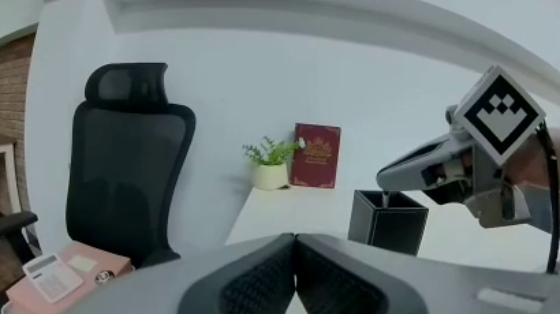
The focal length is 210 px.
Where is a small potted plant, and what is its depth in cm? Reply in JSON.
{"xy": [269, 156], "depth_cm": 67.7}
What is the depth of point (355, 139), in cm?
77.7
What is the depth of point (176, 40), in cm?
71.8
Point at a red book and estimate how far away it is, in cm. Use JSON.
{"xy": [314, 163], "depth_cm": 70.9}
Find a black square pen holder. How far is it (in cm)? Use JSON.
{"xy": [394, 225], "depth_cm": 24.9}
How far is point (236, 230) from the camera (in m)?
0.38
